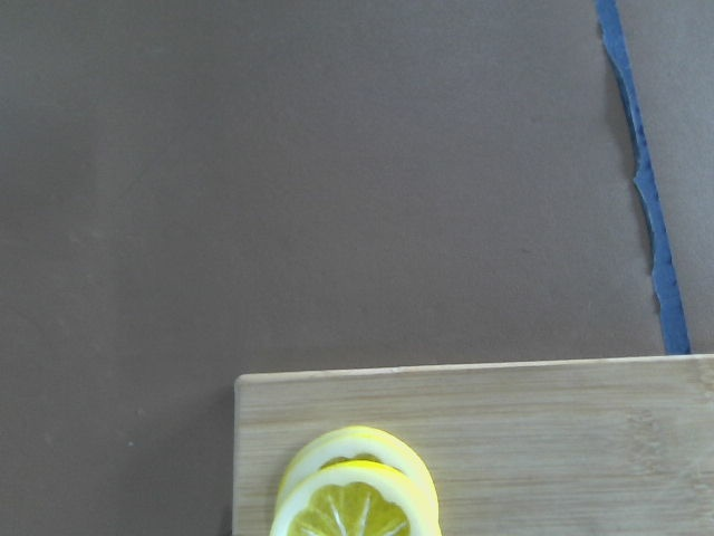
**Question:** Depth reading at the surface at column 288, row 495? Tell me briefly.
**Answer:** 0.183 m.

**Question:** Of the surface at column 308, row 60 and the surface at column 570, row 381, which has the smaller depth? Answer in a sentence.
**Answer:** That would be the surface at column 570, row 381.

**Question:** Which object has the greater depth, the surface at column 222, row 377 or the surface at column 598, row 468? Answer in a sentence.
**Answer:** My answer is the surface at column 222, row 377.

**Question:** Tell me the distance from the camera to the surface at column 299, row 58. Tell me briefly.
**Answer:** 0.258 m from the camera.

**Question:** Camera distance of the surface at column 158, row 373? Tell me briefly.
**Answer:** 0.231 m.

